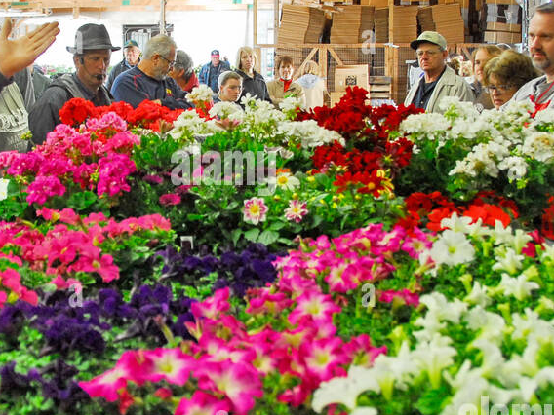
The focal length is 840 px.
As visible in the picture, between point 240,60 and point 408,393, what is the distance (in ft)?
24.6

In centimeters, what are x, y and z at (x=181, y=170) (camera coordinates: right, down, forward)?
(-29, -11, 256)

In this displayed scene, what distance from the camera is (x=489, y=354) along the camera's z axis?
113 cm

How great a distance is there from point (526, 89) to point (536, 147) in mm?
1417

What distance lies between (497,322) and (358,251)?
458 mm

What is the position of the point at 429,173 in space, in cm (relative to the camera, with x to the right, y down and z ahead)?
(50, -11, 285)

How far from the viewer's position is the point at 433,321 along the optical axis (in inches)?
50.8

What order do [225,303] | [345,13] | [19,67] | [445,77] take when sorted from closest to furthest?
1. [225,303]
2. [19,67]
3. [445,77]
4. [345,13]

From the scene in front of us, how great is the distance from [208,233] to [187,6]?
21703 mm

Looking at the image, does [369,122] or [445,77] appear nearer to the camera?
[369,122]

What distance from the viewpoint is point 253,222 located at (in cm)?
226

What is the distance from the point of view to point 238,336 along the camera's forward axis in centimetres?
127

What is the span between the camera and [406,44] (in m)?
13.4

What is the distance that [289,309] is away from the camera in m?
1.42

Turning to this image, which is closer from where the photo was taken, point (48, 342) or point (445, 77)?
point (48, 342)

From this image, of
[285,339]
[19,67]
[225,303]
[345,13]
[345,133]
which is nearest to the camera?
[285,339]

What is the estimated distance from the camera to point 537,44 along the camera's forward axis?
3.45m

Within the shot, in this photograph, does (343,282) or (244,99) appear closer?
(343,282)

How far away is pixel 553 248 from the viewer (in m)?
1.71

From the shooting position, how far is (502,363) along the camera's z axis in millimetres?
1120

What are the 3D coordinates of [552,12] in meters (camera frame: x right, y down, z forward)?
(1.08, -0.77, 3.40)

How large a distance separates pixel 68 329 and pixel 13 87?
3770 mm

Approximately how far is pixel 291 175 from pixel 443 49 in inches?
126
